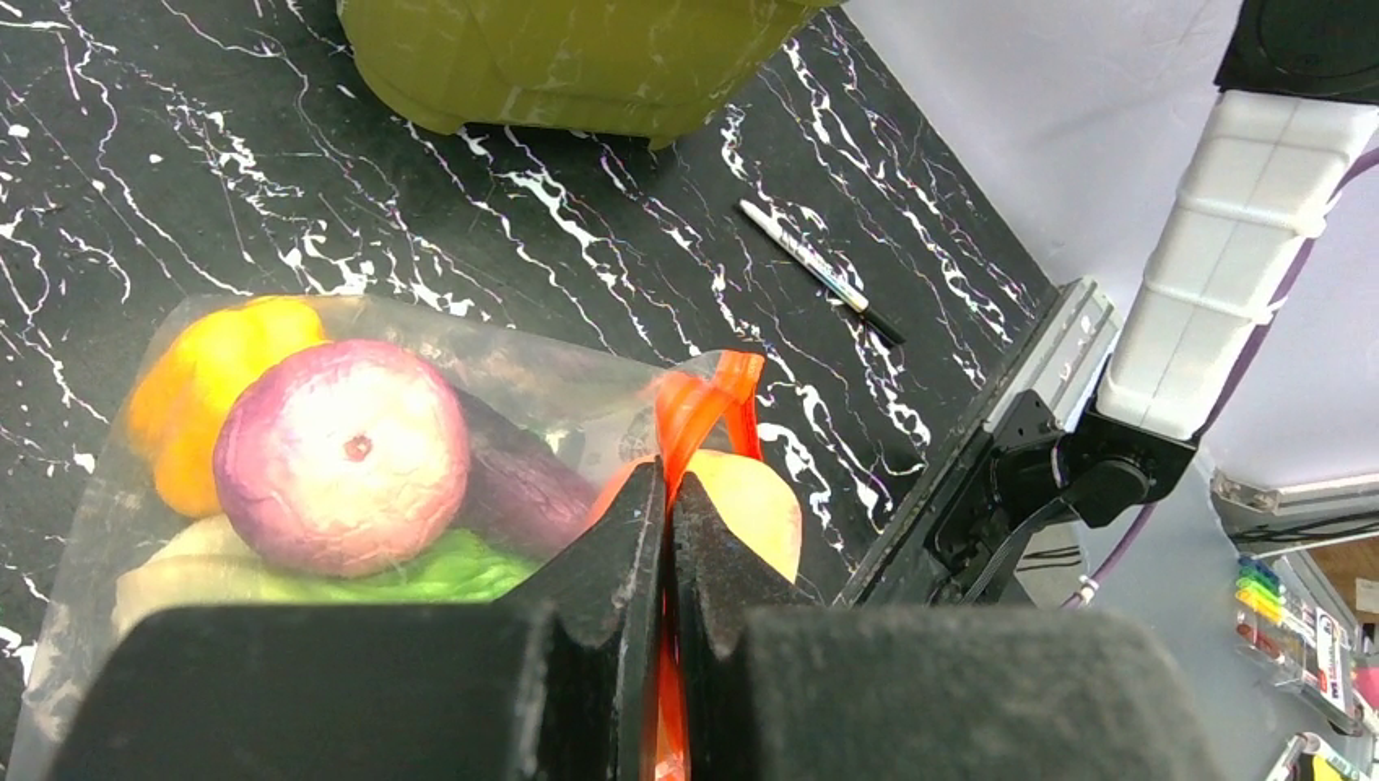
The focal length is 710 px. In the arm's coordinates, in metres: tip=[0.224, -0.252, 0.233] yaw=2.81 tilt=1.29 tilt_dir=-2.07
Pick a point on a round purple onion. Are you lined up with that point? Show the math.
Round purple onion: at (342, 446)
Going straight down, the gripper lands at: (438, 587)
Offset right in the image ≈ -0.058 m
Offset up in the image ≈ 0.029 m
Image right, in the arm's axes = (cos(yaw), sin(yaw)) = (cos(2.81), sin(2.81)) = (-0.946, 0.326)
Image up, in the arm's axes = (-sin(yaw), cos(yaw)) = (-0.326, -0.946)
Move = offset right × image right + offset up × image up = -0.058 × (-0.946, 0.326) + 0.029 × (-0.326, -0.946) = (0.045, -0.046) m
New position = tip + move = (0.224, -0.252) + (0.045, -0.046) = (0.269, -0.298) m
Length of the move = √(0.045² + (-0.046)²) = 0.064 m
Lined up (within 0.02 m)? 0.064 ≥ 0.02, so no
